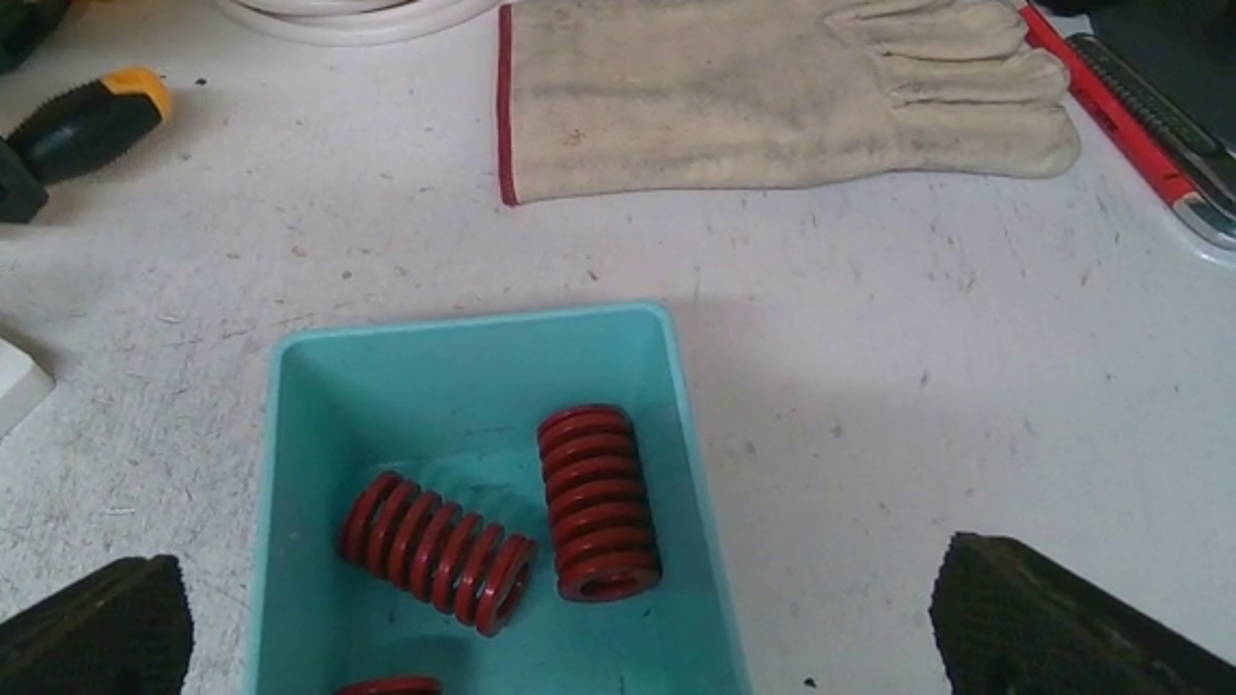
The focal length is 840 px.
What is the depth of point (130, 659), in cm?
8.4
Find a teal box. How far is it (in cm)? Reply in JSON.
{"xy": [628, 680], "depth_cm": 23.8}
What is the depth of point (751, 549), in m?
0.26
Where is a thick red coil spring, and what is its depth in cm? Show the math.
Location: (419, 540)
Edges: (352, 509), (523, 595)
Size in the image = sqrt((523 - 352)^2 + (595 - 509)^2) = 191 px
Physical size ≈ 5.5 cm
Distance from the camera = focal length * physical size / size in the image = 840 * 5.5 / 191 = 24.2 cm
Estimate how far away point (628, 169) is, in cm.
33.7
